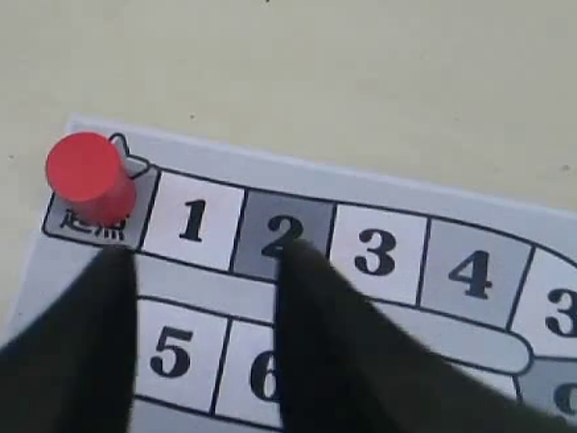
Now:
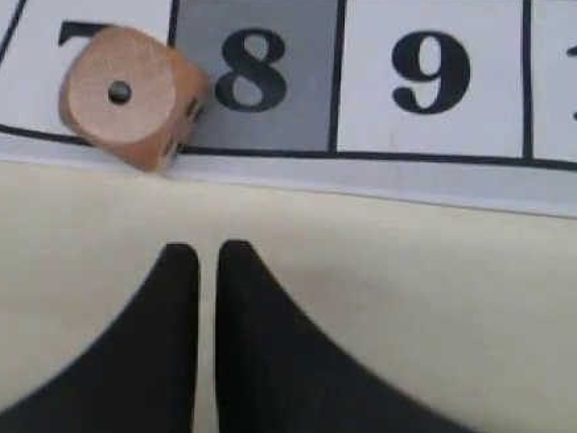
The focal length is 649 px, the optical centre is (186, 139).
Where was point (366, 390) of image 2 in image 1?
on the gripper
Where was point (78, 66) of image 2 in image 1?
out of view
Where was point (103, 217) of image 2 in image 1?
out of view
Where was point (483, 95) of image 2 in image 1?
out of view
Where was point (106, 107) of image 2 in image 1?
out of view
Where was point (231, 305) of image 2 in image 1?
on the gripper
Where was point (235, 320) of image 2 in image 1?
on the gripper
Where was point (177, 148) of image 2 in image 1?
out of view
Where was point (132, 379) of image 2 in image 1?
on the gripper
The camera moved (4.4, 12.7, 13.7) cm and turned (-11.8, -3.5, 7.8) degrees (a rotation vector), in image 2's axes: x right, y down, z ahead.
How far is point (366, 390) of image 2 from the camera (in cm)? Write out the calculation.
Same point in image 1: it moves with the camera, so can't triangulate
Estimated depth ≈ 6.9 cm
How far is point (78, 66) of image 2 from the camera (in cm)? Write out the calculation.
Same point in image 1: out of view, so can't triangulate
Estimated depth ≈ 15.3 cm
